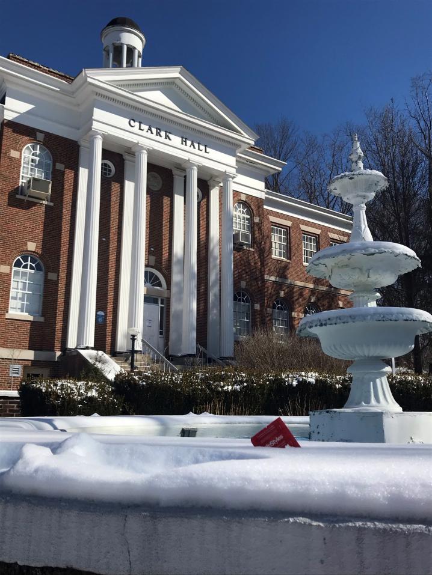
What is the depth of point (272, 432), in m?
2.793
